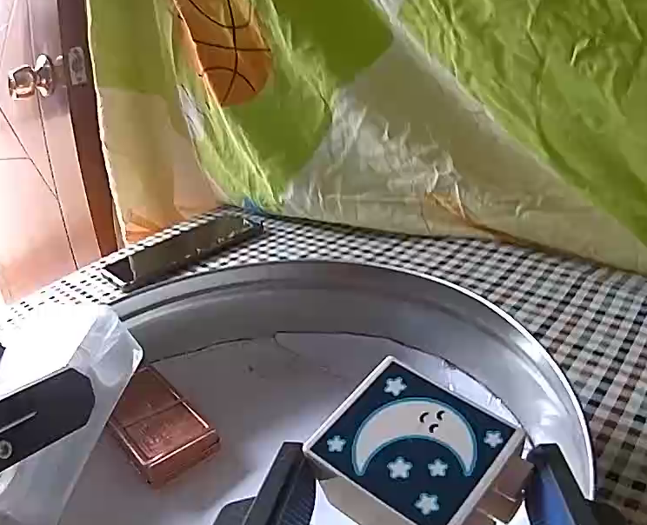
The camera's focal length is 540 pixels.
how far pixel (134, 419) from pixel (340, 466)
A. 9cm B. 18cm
B.
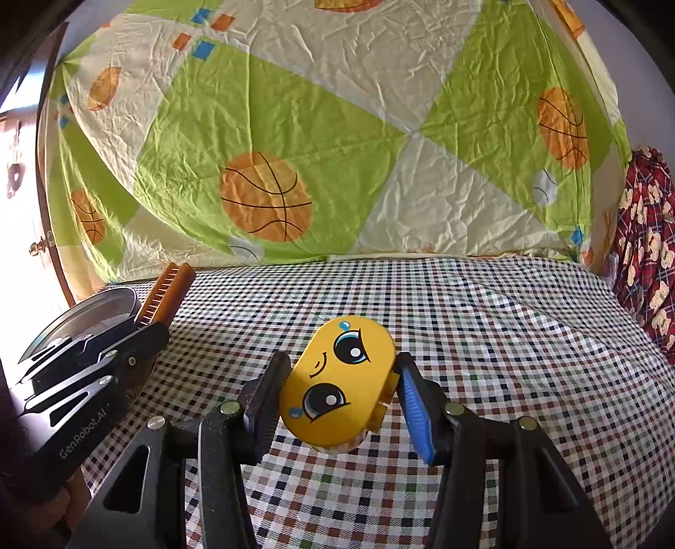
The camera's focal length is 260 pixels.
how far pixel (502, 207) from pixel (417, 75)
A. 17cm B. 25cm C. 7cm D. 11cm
B.
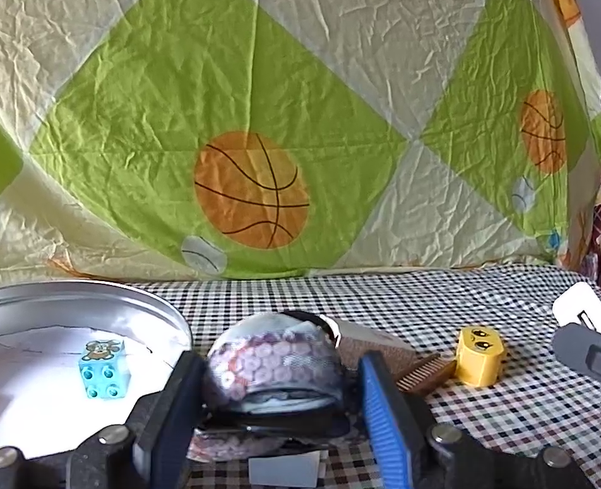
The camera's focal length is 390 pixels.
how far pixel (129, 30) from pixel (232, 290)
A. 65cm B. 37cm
B.
